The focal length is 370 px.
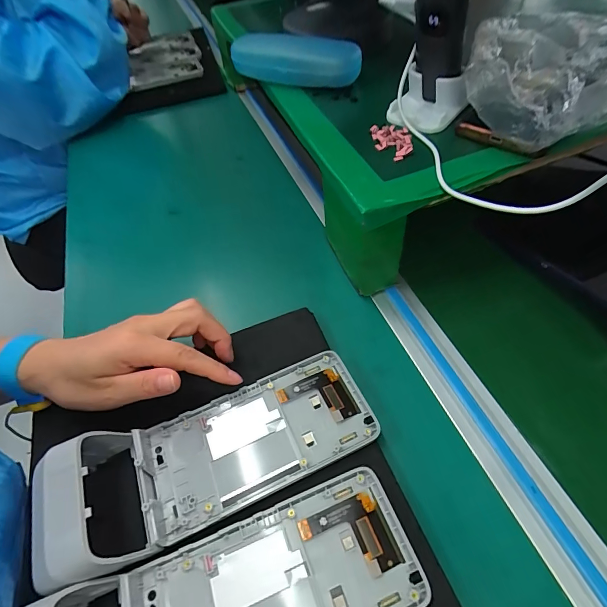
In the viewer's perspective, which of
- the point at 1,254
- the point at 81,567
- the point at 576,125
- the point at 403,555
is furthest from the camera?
the point at 1,254

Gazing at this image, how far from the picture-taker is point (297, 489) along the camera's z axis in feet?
0.83

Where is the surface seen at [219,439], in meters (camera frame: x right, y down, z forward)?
(-0.063, 0.103, 0.277)

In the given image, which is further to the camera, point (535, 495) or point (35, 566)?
point (535, 495)

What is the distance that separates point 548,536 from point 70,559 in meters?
0.29

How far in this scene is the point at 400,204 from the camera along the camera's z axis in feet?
0.94

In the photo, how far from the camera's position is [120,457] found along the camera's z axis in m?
0.28

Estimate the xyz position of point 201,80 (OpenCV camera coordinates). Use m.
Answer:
(-0.187, -0.408, 0.672)

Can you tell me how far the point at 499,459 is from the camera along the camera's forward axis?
0.27 meters

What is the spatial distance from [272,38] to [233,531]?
1.580 feet

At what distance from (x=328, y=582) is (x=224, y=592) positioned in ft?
0.21

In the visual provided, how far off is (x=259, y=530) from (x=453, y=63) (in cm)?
39.5

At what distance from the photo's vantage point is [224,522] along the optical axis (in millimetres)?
243

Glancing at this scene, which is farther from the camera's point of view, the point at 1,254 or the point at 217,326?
the point at 1,254

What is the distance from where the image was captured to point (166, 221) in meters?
0.83

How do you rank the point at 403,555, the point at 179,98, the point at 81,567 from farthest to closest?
the point at 179,98, the point at 403,555, the point at 81,567

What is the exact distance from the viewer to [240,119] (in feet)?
2.15

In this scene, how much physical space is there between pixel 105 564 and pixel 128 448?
85mm

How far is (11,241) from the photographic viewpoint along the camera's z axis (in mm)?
786

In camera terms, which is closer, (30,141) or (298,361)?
(298,361)

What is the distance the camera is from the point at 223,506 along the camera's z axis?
25.1cm

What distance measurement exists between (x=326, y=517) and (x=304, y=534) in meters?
0.02

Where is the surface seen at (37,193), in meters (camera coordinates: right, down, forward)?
(-0.511, -0.210, 0.706)
